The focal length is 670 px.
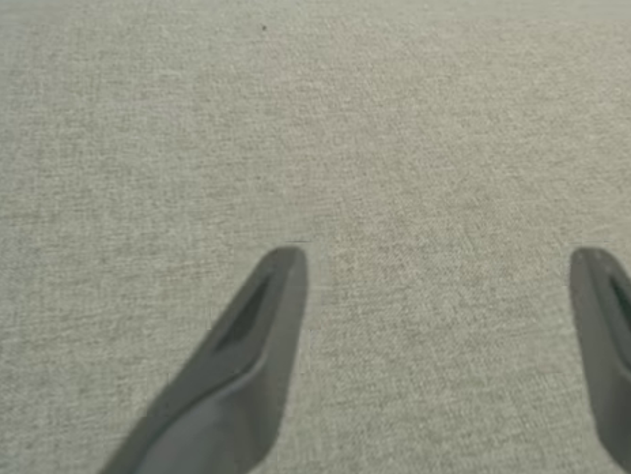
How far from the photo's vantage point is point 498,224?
0.197 metres

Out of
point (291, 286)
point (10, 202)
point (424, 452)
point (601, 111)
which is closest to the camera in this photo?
point (291, 286)

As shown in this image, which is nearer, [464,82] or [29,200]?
[29,200]

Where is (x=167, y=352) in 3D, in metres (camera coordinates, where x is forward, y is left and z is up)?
(0.162, 0.034, -0.027)

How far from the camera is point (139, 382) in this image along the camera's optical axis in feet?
0.511

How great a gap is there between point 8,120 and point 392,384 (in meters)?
0.157

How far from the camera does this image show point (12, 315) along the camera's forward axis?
0.555 feet

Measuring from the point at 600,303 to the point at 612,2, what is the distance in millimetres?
336

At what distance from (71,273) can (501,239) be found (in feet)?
0.388

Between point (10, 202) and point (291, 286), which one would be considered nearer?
point (291, 286)

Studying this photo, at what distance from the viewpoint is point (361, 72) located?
26.3 cm

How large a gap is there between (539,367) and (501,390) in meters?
0.013

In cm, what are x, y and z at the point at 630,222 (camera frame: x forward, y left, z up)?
(19.9, -10.0, 0.5)

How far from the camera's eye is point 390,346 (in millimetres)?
164

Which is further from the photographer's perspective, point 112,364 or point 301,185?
point 301,185

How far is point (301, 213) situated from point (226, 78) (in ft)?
0.272

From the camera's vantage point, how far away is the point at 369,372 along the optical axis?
0.158 m

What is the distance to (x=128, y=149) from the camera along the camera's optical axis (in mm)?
218

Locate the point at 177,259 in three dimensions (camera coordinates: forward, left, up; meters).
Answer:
(0.183, 0.036, -0.006)

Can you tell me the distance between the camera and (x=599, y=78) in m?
0.269

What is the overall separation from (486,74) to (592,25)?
9.5 centimetres

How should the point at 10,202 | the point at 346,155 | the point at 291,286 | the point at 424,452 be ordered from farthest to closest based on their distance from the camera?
the point at 346,155, the point at 10,202, the point at 424,452, the point at 291,286

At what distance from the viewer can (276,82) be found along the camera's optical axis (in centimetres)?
25.5
